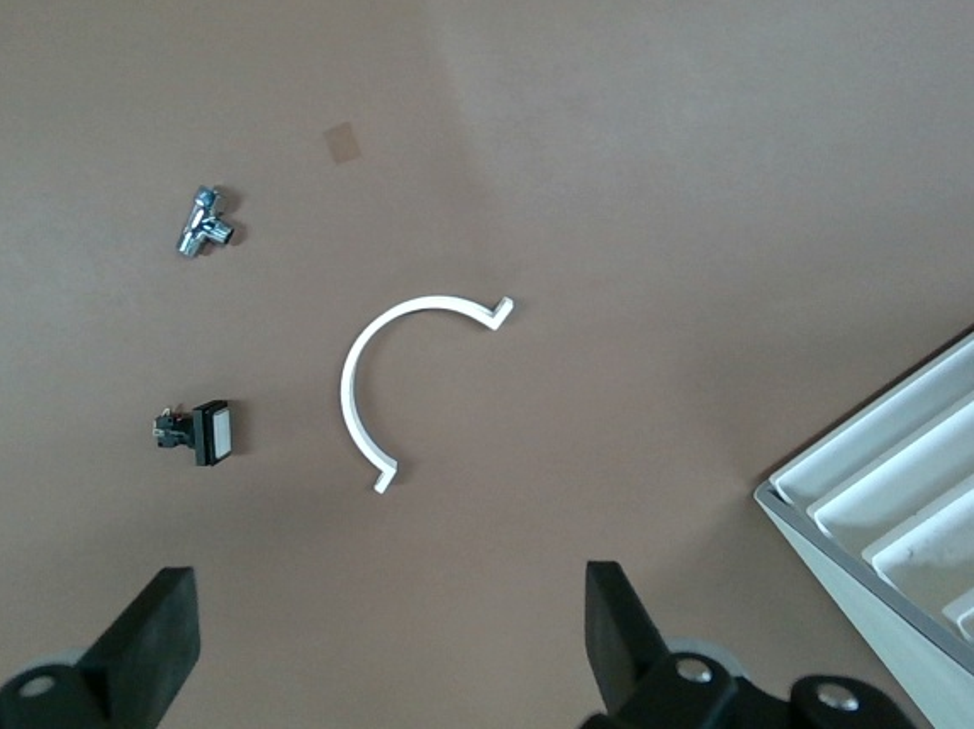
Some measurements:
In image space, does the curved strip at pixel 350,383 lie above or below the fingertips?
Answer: In the image, the curved strip at pixel 350,383 is above the fingertips.
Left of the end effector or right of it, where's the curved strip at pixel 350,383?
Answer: It's left for the curved strip at pixel 350,383.
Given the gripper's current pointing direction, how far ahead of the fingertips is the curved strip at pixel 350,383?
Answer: About 39.7 cm.
